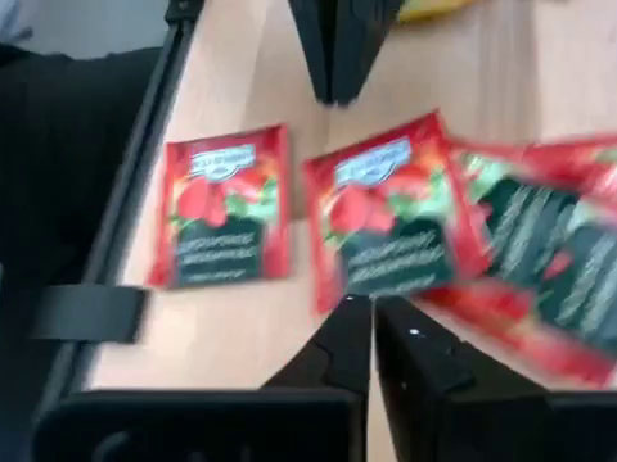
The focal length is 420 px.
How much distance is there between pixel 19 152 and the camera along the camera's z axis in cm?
52.5

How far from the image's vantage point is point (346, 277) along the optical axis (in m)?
0.163

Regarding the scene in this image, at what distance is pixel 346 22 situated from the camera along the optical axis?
0.509ft

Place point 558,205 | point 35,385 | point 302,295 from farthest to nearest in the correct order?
1. point 35,385
2. point 302,295
3. point 558,205

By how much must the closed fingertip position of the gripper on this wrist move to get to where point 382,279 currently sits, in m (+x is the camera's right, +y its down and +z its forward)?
(0.012, -0.001, 0.048)

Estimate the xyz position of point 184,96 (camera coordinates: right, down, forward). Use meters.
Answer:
(-0.067, -0.073, 0.233)

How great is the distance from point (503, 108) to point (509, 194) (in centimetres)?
5.1

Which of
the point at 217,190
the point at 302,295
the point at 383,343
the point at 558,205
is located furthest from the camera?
the point at 217,190

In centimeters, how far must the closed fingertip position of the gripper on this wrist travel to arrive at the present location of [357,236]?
6.1

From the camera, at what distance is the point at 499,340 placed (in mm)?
143

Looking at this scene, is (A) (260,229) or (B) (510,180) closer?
(B) (510,180)

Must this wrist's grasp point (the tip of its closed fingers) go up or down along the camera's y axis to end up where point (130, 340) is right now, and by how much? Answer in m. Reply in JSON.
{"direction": "down", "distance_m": 0.028}

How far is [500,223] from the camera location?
14.8 centimetres

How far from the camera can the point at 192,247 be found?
18.9cm

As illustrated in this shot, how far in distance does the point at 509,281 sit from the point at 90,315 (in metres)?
0.171

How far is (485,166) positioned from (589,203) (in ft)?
0.123

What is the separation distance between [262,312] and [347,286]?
0.038 metres

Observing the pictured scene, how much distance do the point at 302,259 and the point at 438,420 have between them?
0.122m

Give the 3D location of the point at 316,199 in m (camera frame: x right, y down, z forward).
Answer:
(0.004, -0.014, 0.182)

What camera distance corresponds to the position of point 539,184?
0.147 meters

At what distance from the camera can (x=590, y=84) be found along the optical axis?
0.172 meters

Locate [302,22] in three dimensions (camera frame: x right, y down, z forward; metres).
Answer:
(-0.002, -0.081, 0.163)

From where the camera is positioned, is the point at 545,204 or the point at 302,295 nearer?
the point at 545,204

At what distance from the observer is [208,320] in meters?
0.179

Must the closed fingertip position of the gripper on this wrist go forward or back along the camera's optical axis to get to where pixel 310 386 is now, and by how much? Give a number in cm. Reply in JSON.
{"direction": "back", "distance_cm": 4.9}

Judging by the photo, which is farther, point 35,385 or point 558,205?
point 35,385

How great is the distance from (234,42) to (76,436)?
23.7 cm
